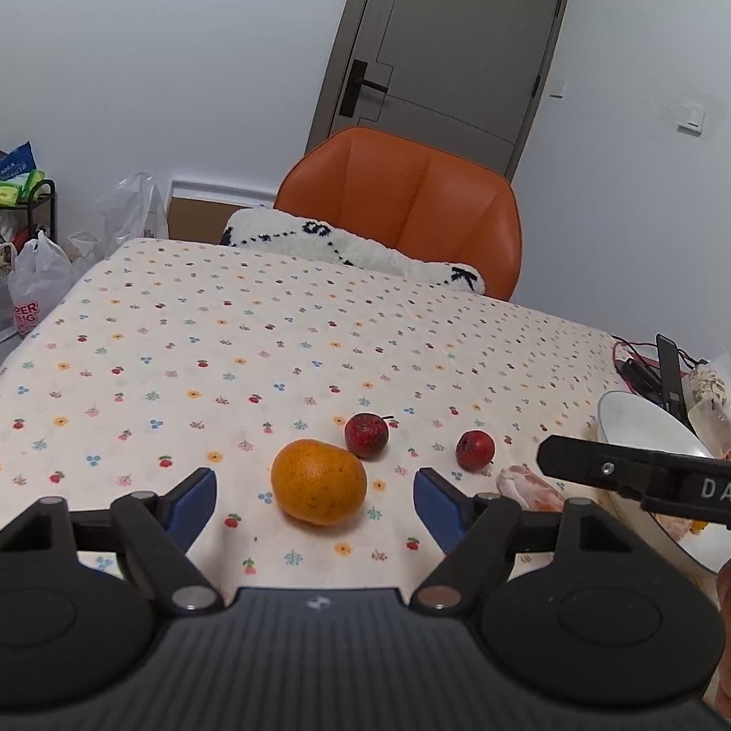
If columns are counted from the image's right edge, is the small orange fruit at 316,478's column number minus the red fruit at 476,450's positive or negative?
positive

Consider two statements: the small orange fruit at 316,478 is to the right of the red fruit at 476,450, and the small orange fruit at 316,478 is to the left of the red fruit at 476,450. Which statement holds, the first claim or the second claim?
the second claim

